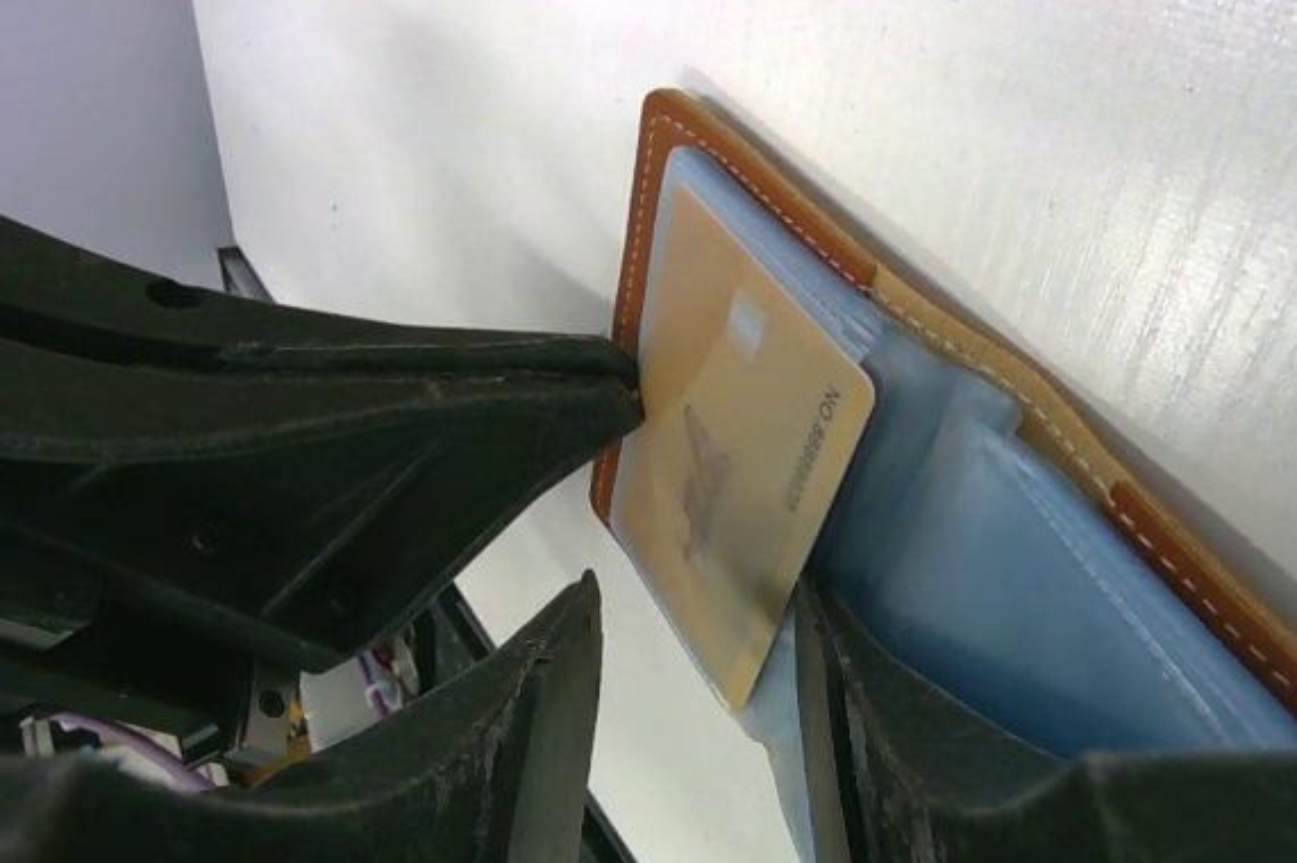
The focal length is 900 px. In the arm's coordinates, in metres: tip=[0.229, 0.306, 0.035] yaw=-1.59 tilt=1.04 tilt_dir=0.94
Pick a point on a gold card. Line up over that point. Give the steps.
Gold card: pixel (759, 407)
Where the gripper would land: (752, 585)
Error right in the picture ≈ 0.004 m
Error up in the picture ≈ 0.033 m
Picture right, in the arm's axes = (cos(yaw), sin(yaw)) = (cos(-1.59), sin(-1.59)) = (-0.019, -1.000)
Picture up, in the arm's axes = (-sin(yaw), cos(yaw)) = (1.000, -0.019)
Move = error right × picture right + error up × picture up = 0.004 × (-0.019, -1.000) + 0.033 × (1.000, -0.019) = (0.033, -0.005) m
Target = tip + move = (0.229, 0.306) + (0.033, -0.005) = (0.262, 0.301) m
Length of the move = √(0.033² + (-0.005)²) = 0.033 m
Lined up already (within 0.02 m)? 0.033 ≥ 0.02, so no
